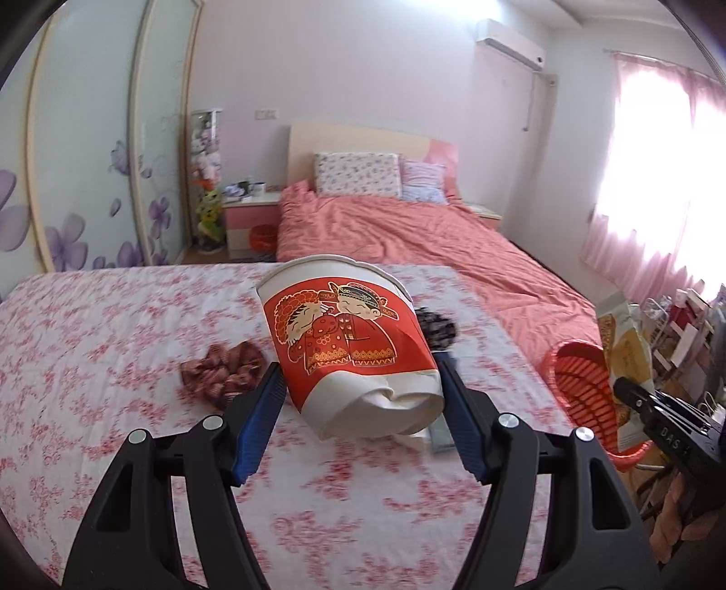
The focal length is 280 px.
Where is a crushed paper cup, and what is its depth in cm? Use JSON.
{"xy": [356, 361], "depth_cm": 9.3}
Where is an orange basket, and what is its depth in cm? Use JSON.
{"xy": [573, 369], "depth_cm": 43.8}
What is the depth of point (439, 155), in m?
2.222
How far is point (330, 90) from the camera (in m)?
1.790
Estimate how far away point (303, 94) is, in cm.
175.7
